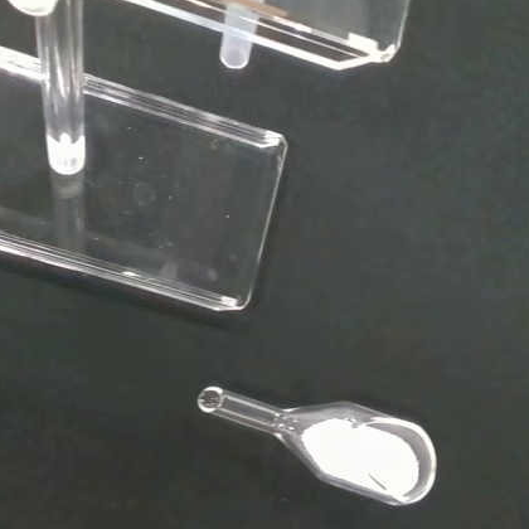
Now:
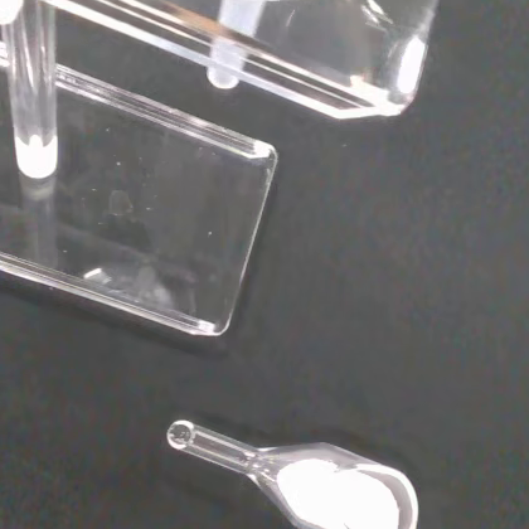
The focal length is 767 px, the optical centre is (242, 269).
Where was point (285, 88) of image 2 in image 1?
[291, 47]
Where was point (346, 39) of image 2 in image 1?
[341, 1]
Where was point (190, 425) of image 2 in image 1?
[219, 390]
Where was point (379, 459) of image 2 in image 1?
[398, 414]
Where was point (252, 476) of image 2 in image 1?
[278, 435]
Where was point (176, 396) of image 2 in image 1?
[205, 366]
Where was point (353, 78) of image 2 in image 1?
[349, 32]
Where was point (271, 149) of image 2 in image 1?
[281, 137]
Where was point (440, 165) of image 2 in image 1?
[439, 146]
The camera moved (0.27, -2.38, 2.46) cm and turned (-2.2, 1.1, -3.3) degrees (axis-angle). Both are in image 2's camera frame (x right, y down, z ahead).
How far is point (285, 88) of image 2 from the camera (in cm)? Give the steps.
Same point in image 1: (291, 47)
Lens distortion: small
Corrected for the turn = (291, 47) rotated by (2.2, -1.1, 3.3) degrees = (290, 18)
Disparity in y = 18 - 88 = -70 px
Pixels from centre = 18 - 269 = -251 px
Depth = (focal length · move down - pixels from centre · move ahead) / disparity = (767 · (-2.38) - (-251) · 2.46) / (-70) = (-1825.46 - (-617.46)) / (-70) = -1208 / (-70) = 17.3 cm
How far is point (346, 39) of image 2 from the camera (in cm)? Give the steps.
Same point in image 1: (341, 1)
Lens distortion: small
Corrected for the turn = (341, 1) rotated by (2.2, -1.1, 3.3) degrees = (344, -26)
Disparity in y = -26 - 39 = -65 px
Pixels from centre = -26 - 269 = -295 px
Depth = (focal length · move down - pixels from centre · move ahead) / disparity = (767 · (-2.38) - (-295) · 2.46) / (-65) = (-1825.46 - (-725.7)) / (-65) = -1099.76 / (-65) = 16.9 cm
